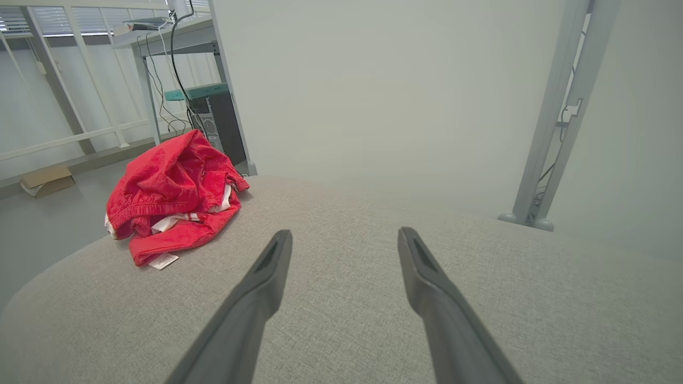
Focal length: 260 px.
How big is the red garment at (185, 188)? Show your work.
Actual size ≈ 19.9 cm
Edge pixels: (120, 238), (227, 158)
Size in pixels = √((227 − 120)² + (238 − 158)²) = 134 px
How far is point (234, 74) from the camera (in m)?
0.933
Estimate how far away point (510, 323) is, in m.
0.219
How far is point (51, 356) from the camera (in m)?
0.243
